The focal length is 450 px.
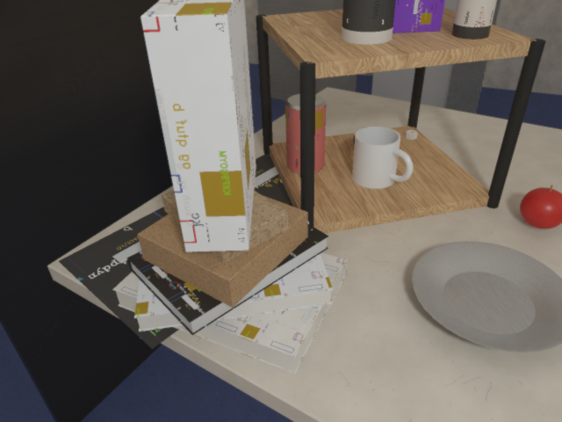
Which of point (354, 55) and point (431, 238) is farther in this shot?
point (431, 238)

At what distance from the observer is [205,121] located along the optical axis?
36.1 centimetres

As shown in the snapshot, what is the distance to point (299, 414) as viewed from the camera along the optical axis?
1.465 ft

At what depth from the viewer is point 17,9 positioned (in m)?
0.75

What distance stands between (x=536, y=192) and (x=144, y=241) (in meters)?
0.54

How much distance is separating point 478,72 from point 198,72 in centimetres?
250.3

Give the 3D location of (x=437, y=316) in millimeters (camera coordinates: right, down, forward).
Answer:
(174, 118, 506)

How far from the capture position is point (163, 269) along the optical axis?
50.7 centimetres

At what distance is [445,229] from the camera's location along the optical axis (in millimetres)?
669

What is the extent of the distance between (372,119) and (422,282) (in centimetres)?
53.9

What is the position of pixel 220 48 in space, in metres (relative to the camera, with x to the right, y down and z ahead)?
(-0.044, -0.117, 0.329)

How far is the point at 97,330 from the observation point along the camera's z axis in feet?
3.67

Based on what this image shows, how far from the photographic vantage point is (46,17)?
0.80 meters

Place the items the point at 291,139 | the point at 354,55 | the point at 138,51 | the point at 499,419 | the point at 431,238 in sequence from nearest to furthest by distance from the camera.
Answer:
1. the point at 499,419
2. the point at 354,55
3. the point at 431,238
4. the point at 291,139
5. the point at 138,51

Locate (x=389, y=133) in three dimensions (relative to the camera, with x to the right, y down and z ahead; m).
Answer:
(0.177, -0.127, 0.741)

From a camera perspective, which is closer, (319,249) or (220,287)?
(220,287)

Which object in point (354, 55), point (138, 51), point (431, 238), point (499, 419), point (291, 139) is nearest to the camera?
point (499, 419)

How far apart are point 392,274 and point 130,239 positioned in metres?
0.38

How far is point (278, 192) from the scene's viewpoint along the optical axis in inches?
30.17

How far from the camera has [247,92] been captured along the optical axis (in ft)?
1.53

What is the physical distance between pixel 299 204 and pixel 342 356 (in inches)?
10.76

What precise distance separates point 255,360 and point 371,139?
428 millimetres
